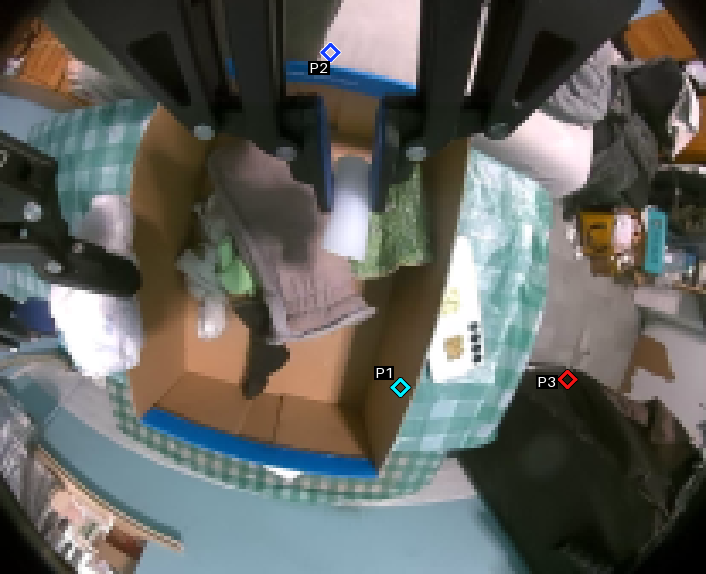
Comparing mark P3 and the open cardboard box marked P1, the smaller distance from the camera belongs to the open cardboard box marked P1.
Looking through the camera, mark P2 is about 46.2 centimeters away.
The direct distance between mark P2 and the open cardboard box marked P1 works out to 66.4 centimeters.
